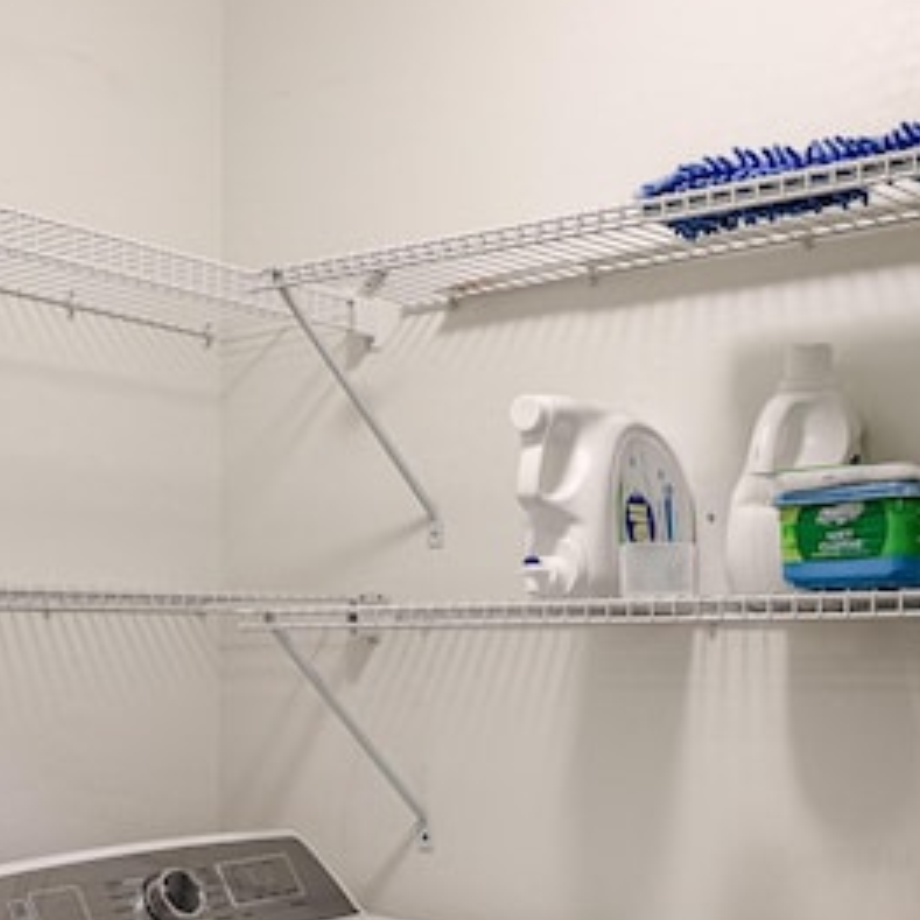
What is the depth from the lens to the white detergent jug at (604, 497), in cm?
162.6
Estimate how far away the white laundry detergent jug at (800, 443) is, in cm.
159.4
